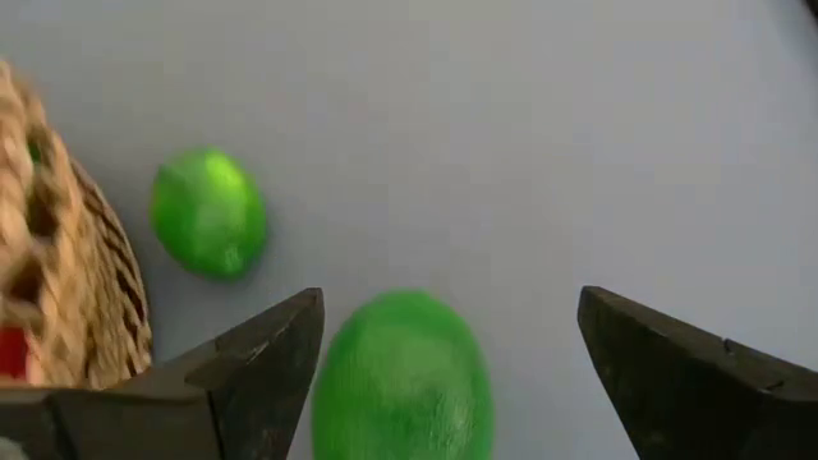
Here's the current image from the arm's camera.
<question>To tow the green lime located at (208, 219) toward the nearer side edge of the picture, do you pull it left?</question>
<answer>yes</answer>
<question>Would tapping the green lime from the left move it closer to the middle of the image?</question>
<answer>yes</answer>
